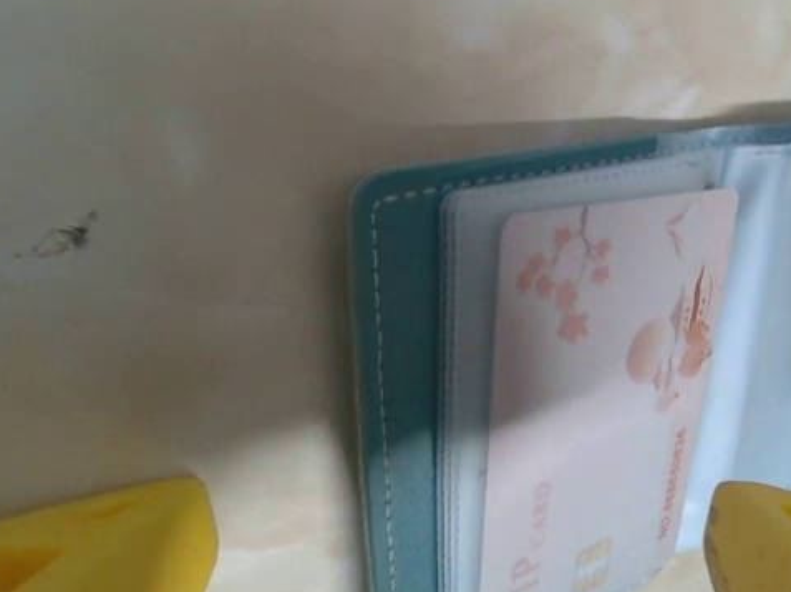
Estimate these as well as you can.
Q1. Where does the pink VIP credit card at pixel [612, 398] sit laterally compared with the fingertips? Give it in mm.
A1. Right: 28mm

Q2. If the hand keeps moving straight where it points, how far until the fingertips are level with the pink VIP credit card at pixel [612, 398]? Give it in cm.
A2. 2.7cm

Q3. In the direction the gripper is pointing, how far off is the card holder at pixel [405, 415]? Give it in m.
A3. 0.009m

